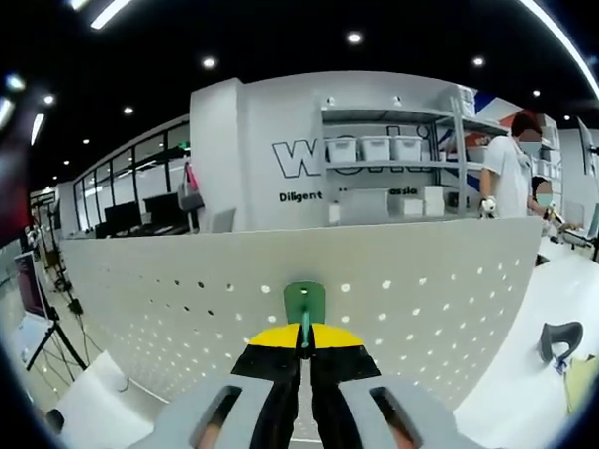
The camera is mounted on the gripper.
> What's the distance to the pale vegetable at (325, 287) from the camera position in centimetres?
This image doesn't seem to have a pale vegetable in it.
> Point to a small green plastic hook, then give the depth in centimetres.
(304, 304), 12.3 cm
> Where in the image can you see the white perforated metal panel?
(184, 309)
